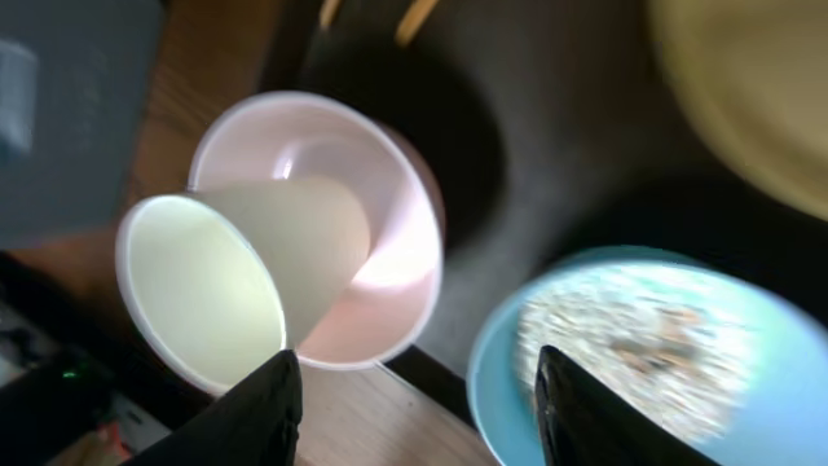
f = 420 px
Centering the tool tip on the pinkish bowl at (387, 221) calls for a sideways translation of 0.5 in left.
Centering the tool tip on the blue bowl at (489, 376) calls for a sideways translation of 1.3 in right.
To be level with the pinkish bowl at (387, 221), the gripper must still advance 4.6 in.
Along the tool axis, the blue bowl at (489, 376) sits beyond the tool tip by 2.7 in.
